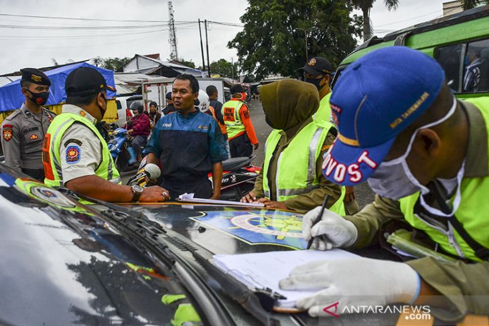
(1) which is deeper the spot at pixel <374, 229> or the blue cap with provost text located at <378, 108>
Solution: The spot at pixel <374, 229>
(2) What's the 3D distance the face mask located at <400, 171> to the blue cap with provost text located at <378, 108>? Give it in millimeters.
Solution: Approximately 129 mm
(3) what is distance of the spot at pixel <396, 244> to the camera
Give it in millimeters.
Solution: Approximately 1065 mm
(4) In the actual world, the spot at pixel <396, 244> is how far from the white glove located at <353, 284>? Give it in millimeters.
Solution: Approximately 233 mm
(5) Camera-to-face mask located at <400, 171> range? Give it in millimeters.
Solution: Approximately 951 mm
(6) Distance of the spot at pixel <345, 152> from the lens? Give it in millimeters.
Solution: Approximately 959 mm
